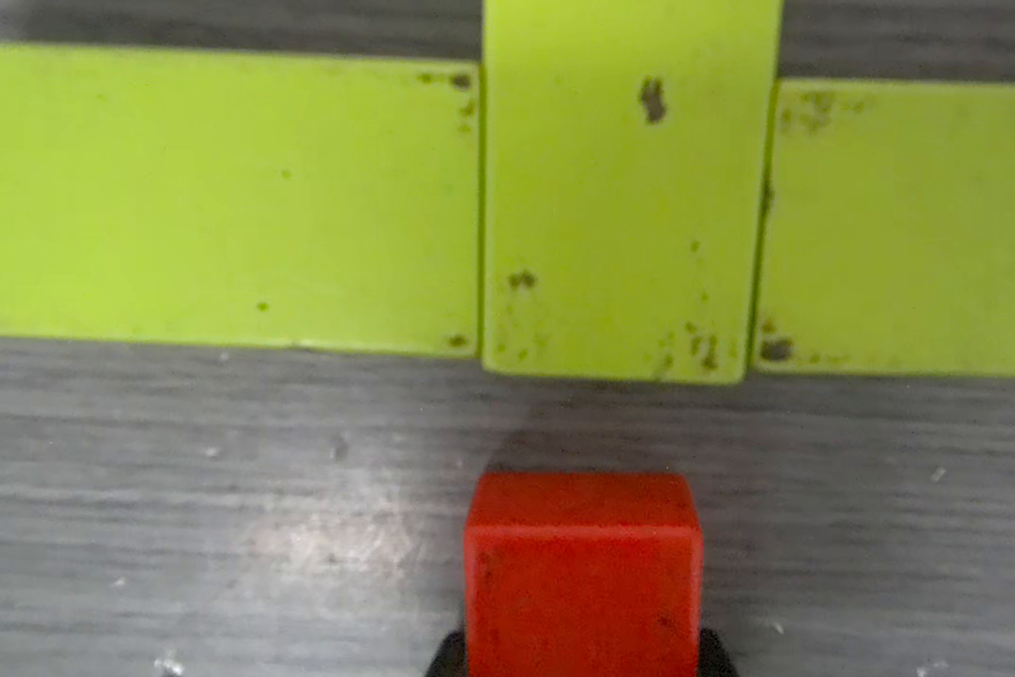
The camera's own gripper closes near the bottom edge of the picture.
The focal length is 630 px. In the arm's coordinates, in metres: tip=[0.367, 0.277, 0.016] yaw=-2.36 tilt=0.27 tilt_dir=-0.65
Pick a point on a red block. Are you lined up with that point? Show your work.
Red block: pixel (585, 561)
Where the gripper would land: (591, 662)
Error right in the picture: about -0.001 m
Error up in the picture: about 0.025 m
Picture right, in the arm's axes = (cos(yaw), sin(yaw)) = (cos(-2.36), sin(-2.36)) = (-0.710, -0.704)
Picture up, in the arm's axes = (-sin(yaw), cos(yaw)) = (0.704, -0.710)
Move = error right * picture right + error up * picture up = -0.001 * (-0.710, -0.704) + 0.025 * (0.704, -0.710) = (0.018, -0.017) m
Target = tip + move = (0.367, 0.277) + (0.018, -0.017) = (0.385, 0.260) m
Length of the move = sqrt(0.018^2 + (-0.017)^2) = 0.025 m
Lined up (within 0.02 m)? 0.025 >= 0.02, so no
